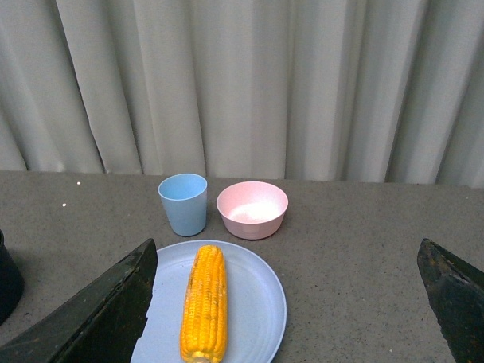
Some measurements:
Question: What's the approach distance from the fingertips to the corn located at (205, 298)?
Answer: ~0.166 meters

Question: distance left right from fingers to the corn located at (205, 298)?
Answer: 0.065 meters to the left

